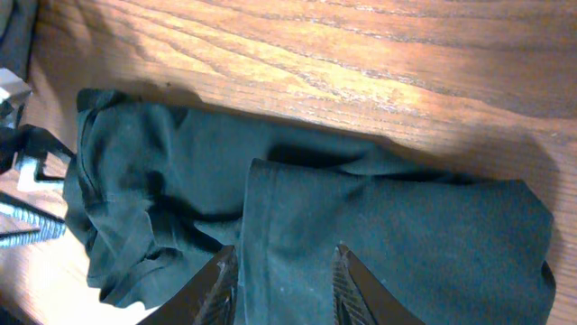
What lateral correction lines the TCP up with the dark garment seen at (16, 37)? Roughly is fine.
Left by 31 cm

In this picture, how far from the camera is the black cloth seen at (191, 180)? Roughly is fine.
Approximately 26 cm

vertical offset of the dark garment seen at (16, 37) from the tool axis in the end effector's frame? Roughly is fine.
Up by 6 cm

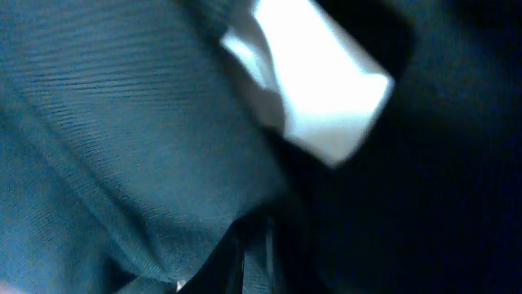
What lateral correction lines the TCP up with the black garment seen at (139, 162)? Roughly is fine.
Left by 4 cm

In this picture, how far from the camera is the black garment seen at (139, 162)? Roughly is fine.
Approximately 10 cm

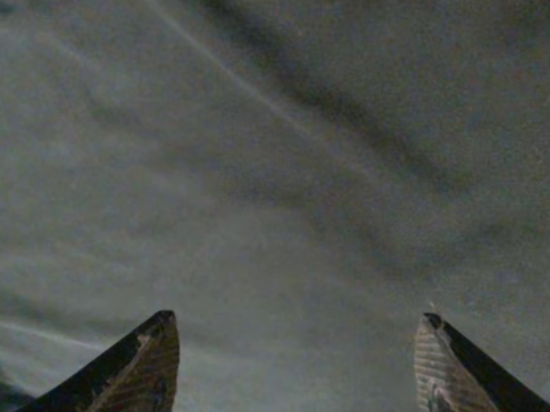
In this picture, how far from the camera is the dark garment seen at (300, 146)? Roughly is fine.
Approximately 18 cm

